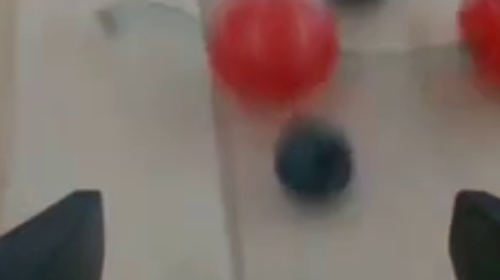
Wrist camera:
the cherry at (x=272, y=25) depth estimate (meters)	0.14
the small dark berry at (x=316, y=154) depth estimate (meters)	0.14
